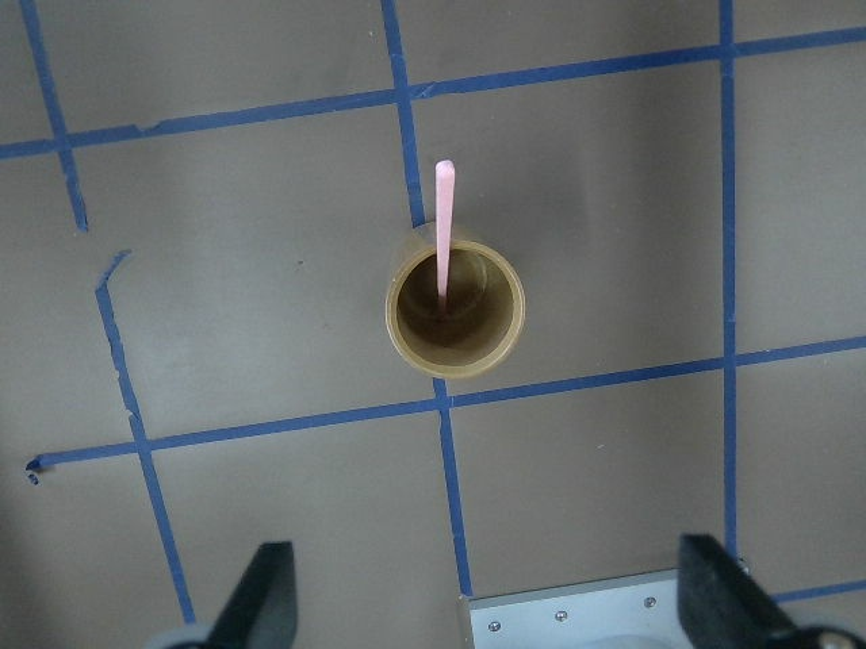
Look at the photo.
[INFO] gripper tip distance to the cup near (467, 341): 11in
